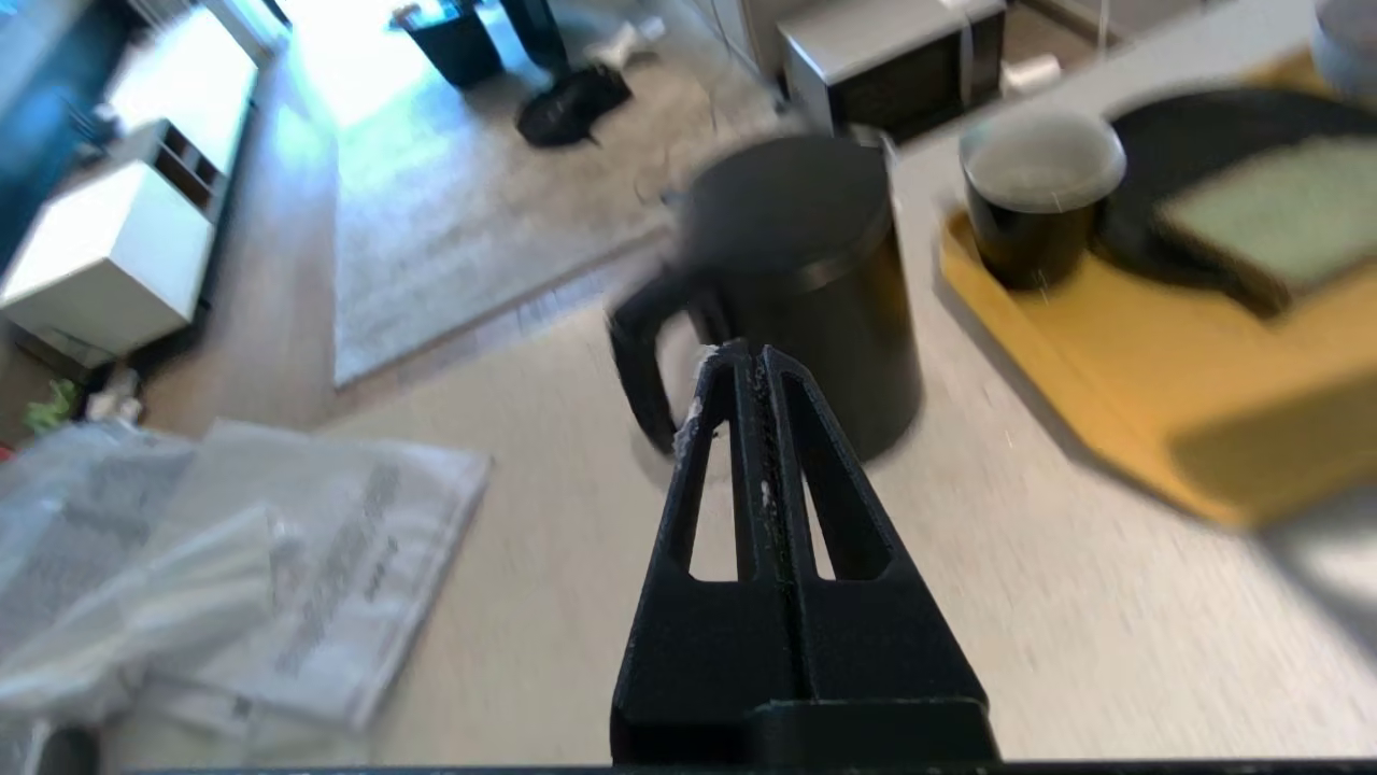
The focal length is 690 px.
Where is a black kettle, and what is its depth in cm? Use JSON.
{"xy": [781, 278], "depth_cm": 33.9}
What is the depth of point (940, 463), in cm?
45.9
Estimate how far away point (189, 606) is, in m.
0.570
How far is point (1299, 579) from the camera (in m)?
0.362
